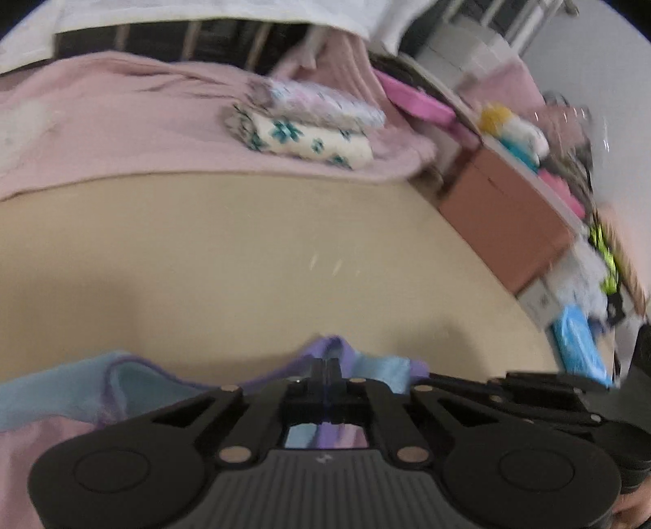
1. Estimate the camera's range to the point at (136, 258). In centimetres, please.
17.4 centimetres
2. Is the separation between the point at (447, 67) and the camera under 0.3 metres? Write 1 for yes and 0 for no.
0
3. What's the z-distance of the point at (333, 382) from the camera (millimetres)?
112 millimetres
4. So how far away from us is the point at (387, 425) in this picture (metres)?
0.076 metres
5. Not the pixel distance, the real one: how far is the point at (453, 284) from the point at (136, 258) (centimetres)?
30.2 centimetres
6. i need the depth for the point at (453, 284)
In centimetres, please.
31.3 centimetres
